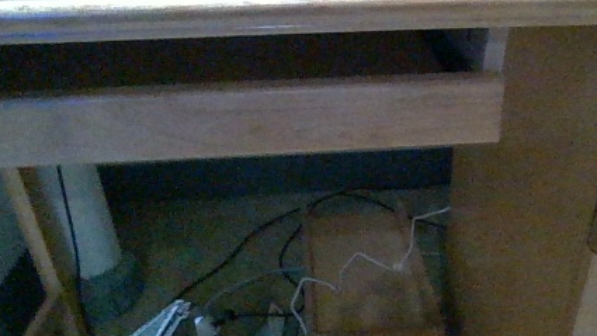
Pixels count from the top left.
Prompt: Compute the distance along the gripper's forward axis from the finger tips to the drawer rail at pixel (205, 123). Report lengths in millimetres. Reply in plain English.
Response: That'd be 259mm.

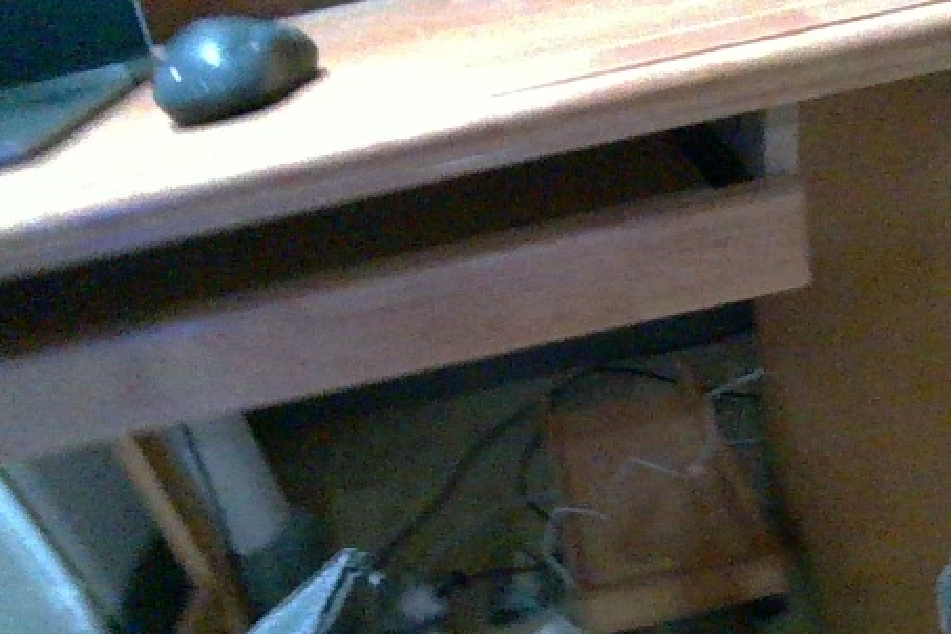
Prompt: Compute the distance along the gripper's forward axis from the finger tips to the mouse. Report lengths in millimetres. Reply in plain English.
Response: That'd be 318mm.

